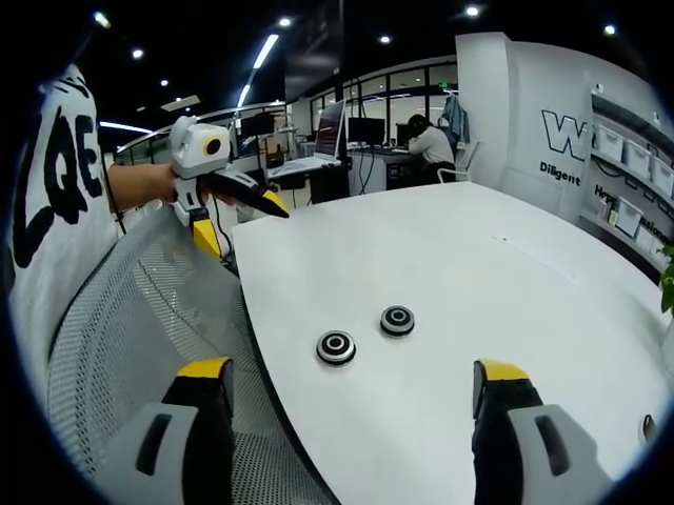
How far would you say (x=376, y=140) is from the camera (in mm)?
2608

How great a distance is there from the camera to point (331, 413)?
181 mm

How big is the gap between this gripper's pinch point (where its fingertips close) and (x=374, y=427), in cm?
11.0

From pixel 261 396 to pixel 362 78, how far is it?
16.637 feet

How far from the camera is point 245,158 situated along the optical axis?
3154 millimetres

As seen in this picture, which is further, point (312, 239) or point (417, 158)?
point (417, 158)

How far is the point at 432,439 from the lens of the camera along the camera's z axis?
147mm

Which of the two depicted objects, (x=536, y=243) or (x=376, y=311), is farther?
(x=536, y=243)

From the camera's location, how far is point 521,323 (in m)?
0.25

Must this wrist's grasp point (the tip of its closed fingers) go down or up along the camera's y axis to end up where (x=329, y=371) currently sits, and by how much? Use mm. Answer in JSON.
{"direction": "down", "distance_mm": 65}

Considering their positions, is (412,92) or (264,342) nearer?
(264,342)

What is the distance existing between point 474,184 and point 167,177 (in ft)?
4.13

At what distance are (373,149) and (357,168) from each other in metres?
0.30

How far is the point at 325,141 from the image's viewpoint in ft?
2.72

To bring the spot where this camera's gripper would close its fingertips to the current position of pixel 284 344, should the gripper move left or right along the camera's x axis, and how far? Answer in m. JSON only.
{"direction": "left", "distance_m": 0.082}

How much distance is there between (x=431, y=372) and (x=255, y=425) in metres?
0.20

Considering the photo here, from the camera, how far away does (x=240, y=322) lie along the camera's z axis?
30.7cm

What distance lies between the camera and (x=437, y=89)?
2.59 meters

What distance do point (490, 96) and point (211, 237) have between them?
266.3 centimetres

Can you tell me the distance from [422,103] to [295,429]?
406.4 centimetres

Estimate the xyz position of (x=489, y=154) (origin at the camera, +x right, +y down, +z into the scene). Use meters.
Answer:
(1.470, -1.082, 1.778)

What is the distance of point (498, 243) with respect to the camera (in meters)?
0.46

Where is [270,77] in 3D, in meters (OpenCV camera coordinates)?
(-1.461, -3.447, 2.995)

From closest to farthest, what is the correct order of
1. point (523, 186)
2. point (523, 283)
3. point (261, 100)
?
point (523, 283), point (523, 186), point (261, 100)

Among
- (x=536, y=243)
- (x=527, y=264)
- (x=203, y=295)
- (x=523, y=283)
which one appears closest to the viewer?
(x=203, y=295)

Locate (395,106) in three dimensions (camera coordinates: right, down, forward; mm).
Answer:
(881, -2767, 3309)

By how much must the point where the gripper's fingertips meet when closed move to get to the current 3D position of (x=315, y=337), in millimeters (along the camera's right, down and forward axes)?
(-44, 38, 143)
